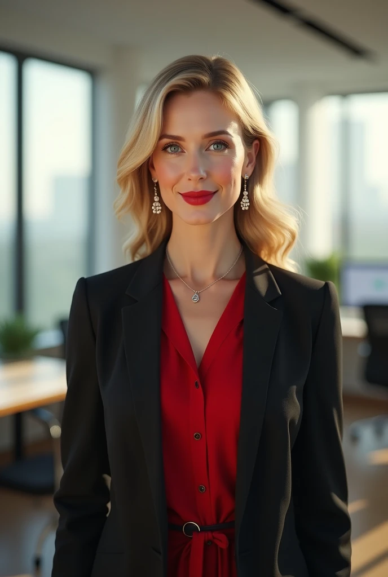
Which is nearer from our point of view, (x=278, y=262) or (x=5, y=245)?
(x=278, y=262)

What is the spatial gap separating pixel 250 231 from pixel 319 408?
47 centimetres

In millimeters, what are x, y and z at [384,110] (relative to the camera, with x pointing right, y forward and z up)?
(2127, 7281, 1989)

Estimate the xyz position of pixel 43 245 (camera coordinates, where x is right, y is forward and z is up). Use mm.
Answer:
(-1305, 5656, 375)

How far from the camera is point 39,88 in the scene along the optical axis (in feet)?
18.1

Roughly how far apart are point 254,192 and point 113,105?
456cm

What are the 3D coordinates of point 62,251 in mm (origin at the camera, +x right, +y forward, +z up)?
(-1187, 5898, 340)

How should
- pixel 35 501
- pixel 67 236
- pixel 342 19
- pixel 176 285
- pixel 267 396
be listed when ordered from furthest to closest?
pixel 67 236
pixel 342 19
pixel 35 501
pixel 176 285
pixel 267 396

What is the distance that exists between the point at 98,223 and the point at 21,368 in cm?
231

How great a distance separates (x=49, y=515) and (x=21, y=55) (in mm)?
3566

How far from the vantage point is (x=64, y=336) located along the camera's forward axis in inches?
176

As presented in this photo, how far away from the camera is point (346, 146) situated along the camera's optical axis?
296 inches

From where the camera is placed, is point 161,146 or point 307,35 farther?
point 307,35

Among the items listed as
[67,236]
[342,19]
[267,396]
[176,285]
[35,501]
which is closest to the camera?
[267,396]

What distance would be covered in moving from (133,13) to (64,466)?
13.6ft

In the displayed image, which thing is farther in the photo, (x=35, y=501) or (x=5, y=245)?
(x=5, y=245)

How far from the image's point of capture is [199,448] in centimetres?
135

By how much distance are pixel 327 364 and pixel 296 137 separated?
21.2ft

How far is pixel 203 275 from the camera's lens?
1.55 m

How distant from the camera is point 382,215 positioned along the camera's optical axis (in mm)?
7387

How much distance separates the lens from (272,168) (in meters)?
1.61

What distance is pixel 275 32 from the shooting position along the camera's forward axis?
5348mm

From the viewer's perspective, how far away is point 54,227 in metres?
5.80
